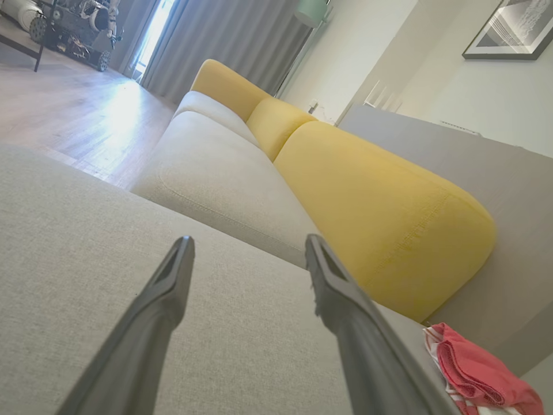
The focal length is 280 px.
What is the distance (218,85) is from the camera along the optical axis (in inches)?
105.75

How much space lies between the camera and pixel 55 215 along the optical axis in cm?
27.2

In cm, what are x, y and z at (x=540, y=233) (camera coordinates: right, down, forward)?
(68.0, 6.8, 76.4)

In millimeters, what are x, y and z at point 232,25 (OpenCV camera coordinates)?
(-504, -2073, 3222)

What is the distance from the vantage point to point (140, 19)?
9.734 ft

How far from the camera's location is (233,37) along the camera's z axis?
327.2 centimetres

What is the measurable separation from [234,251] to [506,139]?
4.435 ft

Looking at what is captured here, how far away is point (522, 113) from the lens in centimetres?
123.7

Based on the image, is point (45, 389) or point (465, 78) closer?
point (45, 389)

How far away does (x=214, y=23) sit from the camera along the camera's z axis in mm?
3165

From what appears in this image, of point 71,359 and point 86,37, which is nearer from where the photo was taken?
point 71,359

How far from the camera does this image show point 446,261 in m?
0.771

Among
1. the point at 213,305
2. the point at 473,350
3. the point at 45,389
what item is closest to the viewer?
the point at 45,389

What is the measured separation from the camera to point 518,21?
1.426 m

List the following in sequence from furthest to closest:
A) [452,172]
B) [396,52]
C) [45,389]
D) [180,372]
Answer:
[396,52] → [452,172] → [180,372] → [45,389]

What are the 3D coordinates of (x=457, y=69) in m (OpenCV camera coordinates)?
(0.999, -0.764, 1.657)

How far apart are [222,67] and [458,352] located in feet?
9.440

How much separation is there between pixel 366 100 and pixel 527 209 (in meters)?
1.323

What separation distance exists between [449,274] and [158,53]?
3554mm

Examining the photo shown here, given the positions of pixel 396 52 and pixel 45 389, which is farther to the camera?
pixel 396 52

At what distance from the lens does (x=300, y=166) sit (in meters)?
1.384

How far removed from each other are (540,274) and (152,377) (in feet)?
3.157

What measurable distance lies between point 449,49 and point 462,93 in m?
0.424
